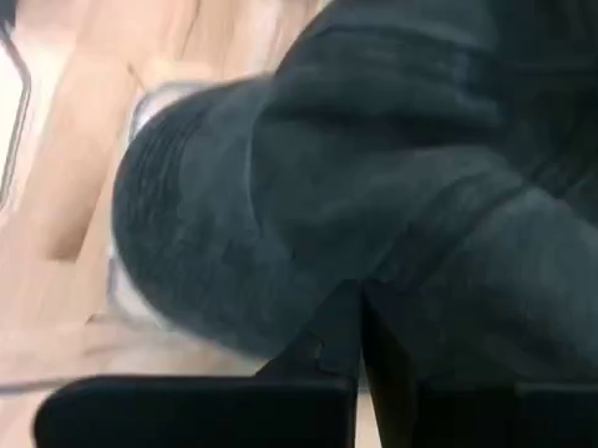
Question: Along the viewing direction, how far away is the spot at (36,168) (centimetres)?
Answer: About 22.5 centimetres

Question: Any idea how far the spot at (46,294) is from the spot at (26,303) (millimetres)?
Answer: About 11 millimetres

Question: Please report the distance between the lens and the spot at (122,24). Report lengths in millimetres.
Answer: About 243 millimetres

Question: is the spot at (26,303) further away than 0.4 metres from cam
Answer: No

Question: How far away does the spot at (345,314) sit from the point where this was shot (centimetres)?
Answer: About 8.0 centimetres

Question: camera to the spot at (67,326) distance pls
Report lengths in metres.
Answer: About 0.206 metres

